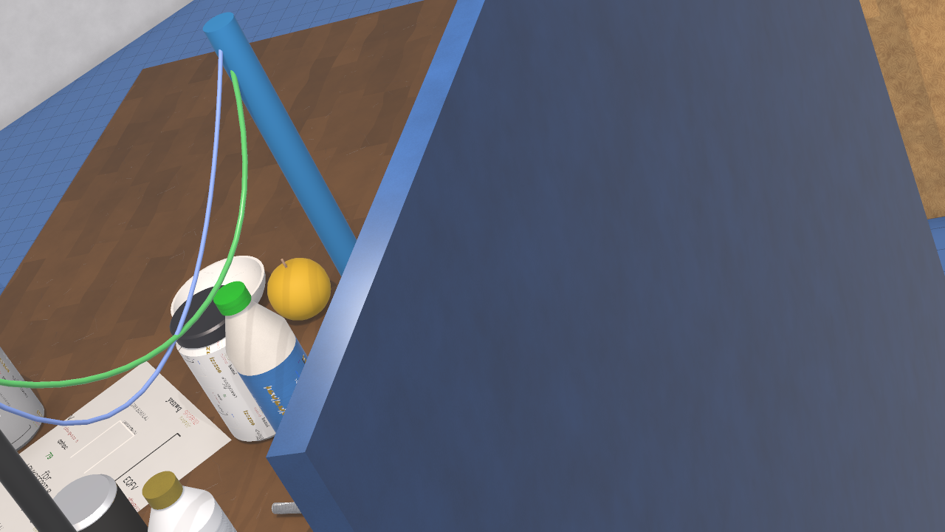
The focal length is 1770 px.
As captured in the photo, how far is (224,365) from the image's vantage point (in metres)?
1.576

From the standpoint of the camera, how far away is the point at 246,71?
4.341 ft

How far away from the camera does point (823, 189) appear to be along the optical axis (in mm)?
1767

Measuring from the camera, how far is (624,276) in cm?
118.7

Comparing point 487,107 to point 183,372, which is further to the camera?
point 183,372

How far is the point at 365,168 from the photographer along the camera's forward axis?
1950 millimetres

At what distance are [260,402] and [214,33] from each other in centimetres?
38.7

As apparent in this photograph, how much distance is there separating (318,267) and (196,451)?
0.219 meters

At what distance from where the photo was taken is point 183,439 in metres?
1.687

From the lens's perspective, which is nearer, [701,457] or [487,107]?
[487,107]

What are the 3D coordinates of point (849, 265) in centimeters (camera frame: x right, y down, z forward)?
(38.7, 0.0, 182.0)

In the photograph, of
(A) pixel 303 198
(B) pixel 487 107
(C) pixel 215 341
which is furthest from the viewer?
(C) pixel 215 341

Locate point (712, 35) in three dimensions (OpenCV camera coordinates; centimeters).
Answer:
(20.1, -19.3, 148.3)

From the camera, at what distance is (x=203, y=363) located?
1576mm

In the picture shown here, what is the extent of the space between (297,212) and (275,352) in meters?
0.429

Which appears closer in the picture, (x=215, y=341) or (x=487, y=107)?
(x=487, y=107)

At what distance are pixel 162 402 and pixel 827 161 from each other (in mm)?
712

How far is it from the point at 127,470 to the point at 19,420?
0.517ft

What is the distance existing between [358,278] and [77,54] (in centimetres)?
344.4

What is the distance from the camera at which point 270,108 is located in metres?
1.344

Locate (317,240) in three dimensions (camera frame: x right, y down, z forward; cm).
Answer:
(-16.4, -2.7, 187.3)

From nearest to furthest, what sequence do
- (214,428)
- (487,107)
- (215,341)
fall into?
(487,107)
(215,341)
(214,428)

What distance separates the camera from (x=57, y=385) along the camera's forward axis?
1.173m
